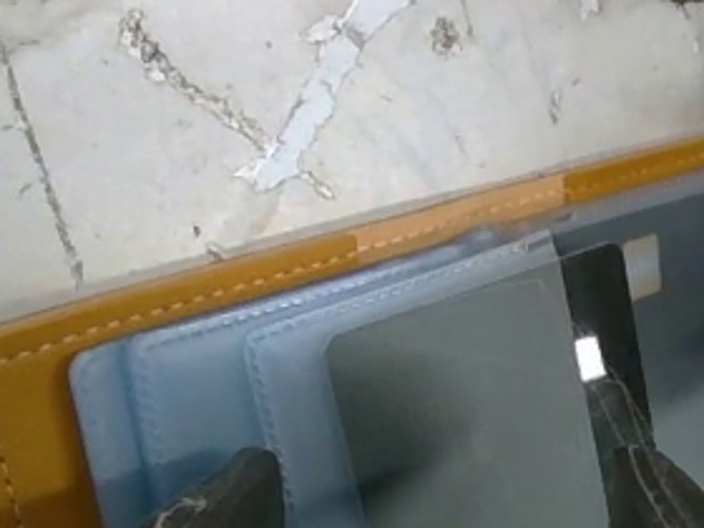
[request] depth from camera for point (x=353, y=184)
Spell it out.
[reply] Seven inches
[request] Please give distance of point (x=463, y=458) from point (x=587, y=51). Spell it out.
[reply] Three inches
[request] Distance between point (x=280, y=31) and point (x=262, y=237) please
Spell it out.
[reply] One inch
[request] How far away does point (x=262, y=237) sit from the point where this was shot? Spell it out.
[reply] Six inches
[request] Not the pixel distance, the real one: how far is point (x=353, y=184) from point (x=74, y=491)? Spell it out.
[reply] Two inches
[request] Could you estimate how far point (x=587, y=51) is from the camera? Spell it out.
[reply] Seven inches
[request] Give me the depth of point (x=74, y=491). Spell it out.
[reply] Six inches
